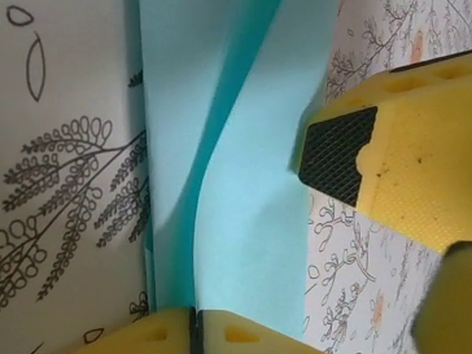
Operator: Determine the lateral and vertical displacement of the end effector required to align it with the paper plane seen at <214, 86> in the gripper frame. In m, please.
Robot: 0.003 m to the right and 0.042 m up
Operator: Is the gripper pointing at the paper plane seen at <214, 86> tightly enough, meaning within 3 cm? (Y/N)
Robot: N
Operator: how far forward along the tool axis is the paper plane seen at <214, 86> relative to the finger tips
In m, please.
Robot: 0.019 m
